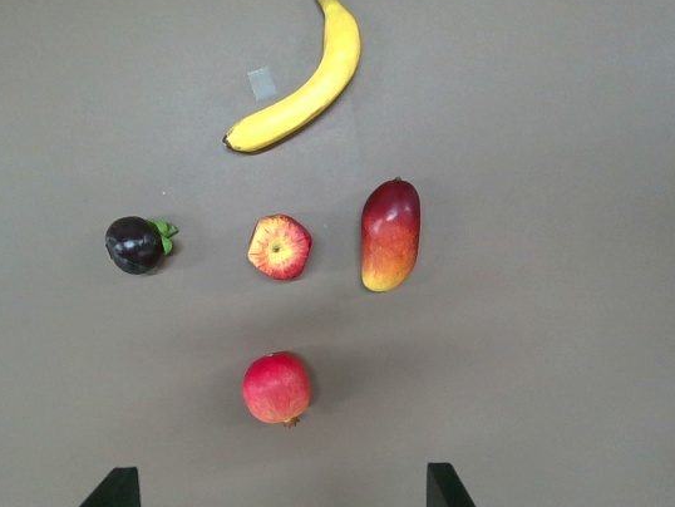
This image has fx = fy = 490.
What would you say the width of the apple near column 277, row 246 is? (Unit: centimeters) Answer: Maybe 6.3 cm.
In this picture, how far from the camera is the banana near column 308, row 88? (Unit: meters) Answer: 0.502 m, roughly.
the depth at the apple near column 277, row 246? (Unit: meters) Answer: The depth is 0.506 m.
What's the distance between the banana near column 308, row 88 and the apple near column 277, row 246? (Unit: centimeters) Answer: I'd say 16.7 cm.
